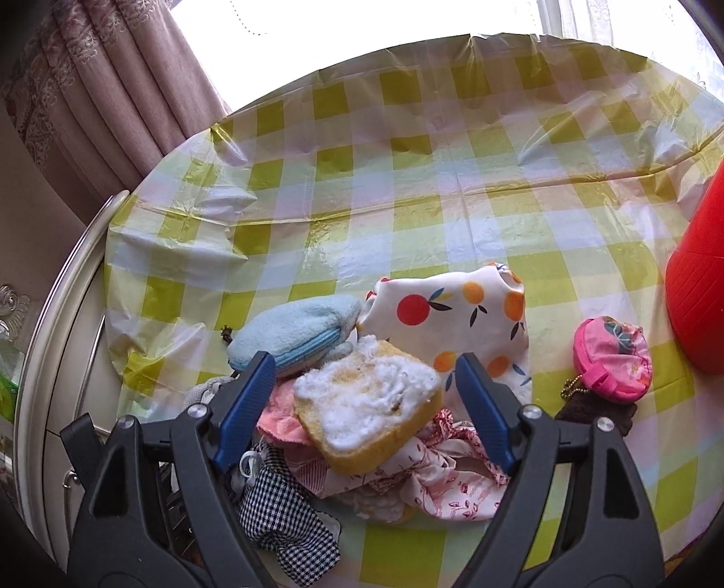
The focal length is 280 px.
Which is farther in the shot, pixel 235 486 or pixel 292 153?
pixel 292 153

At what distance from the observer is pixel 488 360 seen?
0.150m

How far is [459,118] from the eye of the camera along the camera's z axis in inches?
13.13

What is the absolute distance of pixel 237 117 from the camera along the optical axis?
404 mm

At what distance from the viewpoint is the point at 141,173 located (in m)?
0.308

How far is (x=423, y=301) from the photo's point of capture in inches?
6.20

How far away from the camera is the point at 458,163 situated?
1.055 ft

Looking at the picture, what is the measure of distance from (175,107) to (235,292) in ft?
1.119

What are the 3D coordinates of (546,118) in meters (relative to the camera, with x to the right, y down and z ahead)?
(0.250, -0.226, 0.276)

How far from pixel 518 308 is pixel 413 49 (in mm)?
388

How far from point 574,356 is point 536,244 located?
0.399ft

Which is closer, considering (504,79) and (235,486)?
(235,486)

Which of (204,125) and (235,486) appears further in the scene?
(204,125)

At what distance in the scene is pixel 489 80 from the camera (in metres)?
0.294

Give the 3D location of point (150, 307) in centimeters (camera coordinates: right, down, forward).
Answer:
(-27.4, 3.3, 27.8)

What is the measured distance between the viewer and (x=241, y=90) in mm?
412

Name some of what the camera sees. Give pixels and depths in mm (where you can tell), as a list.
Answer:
- checked tablecloth (407, 180): 336 mm
- red jug (697, 289)
- floral cloth (443, 483): 112 mm
- checked cloth (285, 520)
- white fruit-print pouch (457, 316): 153 mm
- pink round coin purse (611, 357)
